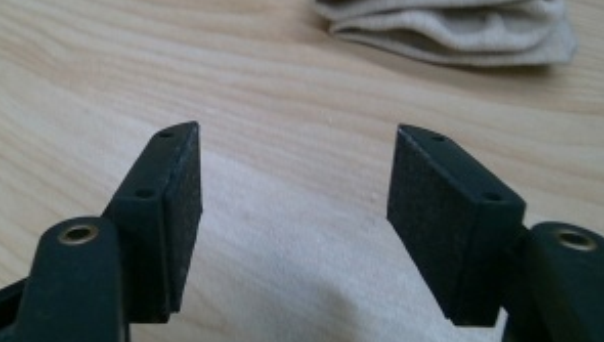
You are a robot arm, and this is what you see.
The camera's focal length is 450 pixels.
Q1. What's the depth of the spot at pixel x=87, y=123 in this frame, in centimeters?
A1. From the lens, the spot at pixel x=87, y=123 is about 15.0 centimeters away.

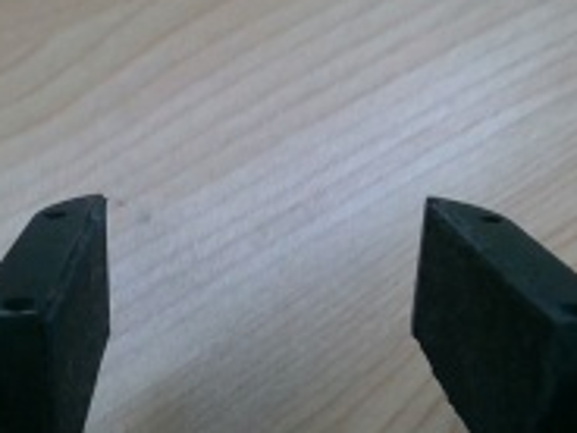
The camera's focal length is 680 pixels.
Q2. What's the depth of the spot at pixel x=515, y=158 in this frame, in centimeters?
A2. From the lens, the spot at pixel x=515, y=158 is about 15.7 centimeters away.

